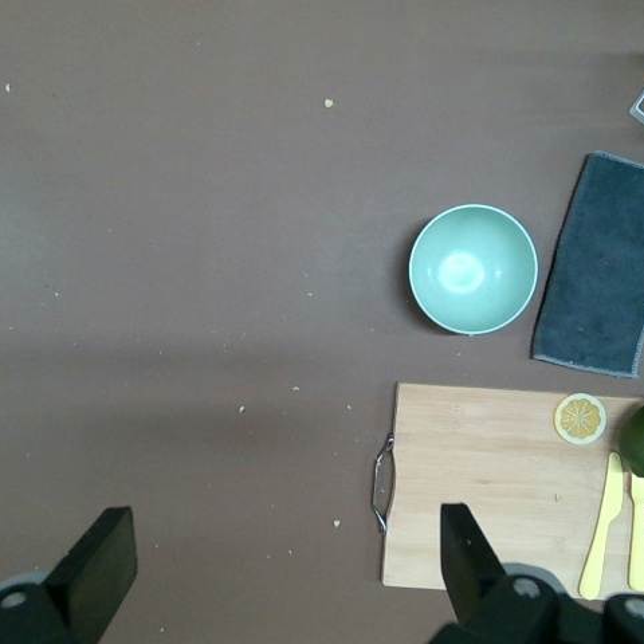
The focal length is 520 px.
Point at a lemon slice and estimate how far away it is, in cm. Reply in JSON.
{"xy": [578, 416], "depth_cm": 57.5}
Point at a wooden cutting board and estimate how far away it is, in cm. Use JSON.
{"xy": [486, 450], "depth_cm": 57.8}
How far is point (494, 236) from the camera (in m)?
0.550
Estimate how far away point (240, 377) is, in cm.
58.7
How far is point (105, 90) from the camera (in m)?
0.569
